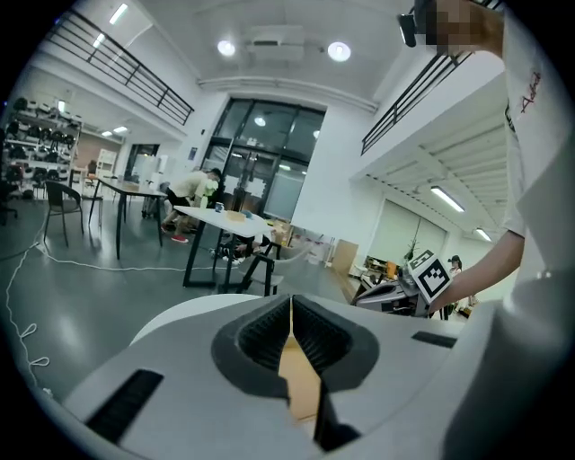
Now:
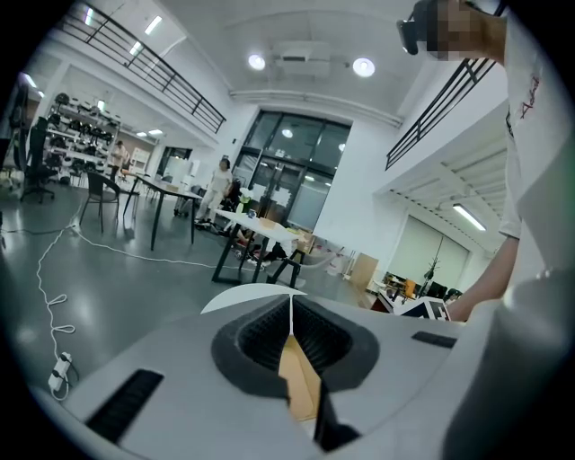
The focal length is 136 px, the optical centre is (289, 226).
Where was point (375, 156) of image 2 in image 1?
[350, 142]
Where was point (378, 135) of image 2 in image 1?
[353, 120]
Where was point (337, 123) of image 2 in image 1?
[311, 109]
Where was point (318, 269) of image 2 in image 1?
[295, 263]
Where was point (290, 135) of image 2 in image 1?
[263, 123]
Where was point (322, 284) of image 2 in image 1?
[302, 276]
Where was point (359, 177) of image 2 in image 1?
[335, 163]
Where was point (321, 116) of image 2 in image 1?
[294, 102]
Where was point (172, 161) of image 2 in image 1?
[139, 159]
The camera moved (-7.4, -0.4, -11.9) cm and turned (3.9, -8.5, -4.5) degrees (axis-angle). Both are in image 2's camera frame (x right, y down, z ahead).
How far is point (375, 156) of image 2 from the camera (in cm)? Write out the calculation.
Match in image 1: (350, 142)
Lens distortion: too large to triangulate
Depth ≈ 336.3 cm
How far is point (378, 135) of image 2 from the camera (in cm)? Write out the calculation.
Match in image 1: (353, 120)
Lens distortion: too large to triangulate
Depth ≈ 329.6 cm
